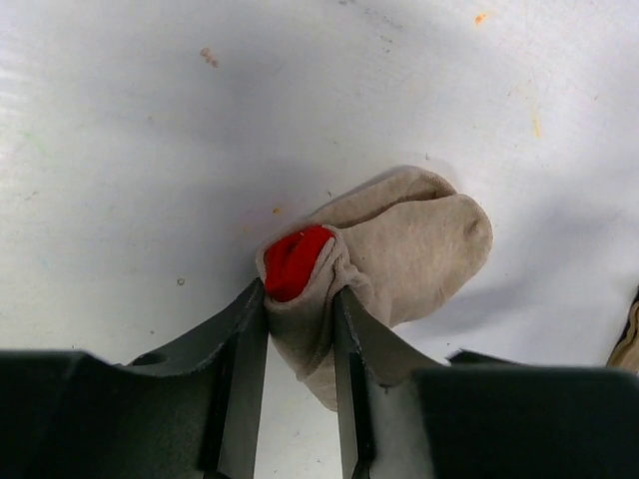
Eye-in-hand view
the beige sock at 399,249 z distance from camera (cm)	17
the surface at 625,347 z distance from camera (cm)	41
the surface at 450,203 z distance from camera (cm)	17
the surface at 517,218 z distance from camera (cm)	22
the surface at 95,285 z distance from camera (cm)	13
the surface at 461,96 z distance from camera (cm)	16
